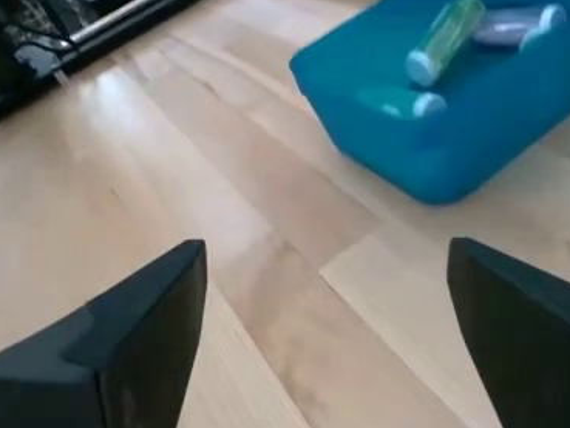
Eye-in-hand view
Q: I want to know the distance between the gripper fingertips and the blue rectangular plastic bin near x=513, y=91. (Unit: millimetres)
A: 182mm
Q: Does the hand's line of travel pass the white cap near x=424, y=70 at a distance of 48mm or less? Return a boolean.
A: false
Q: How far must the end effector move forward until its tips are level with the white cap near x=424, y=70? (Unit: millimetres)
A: 255mm
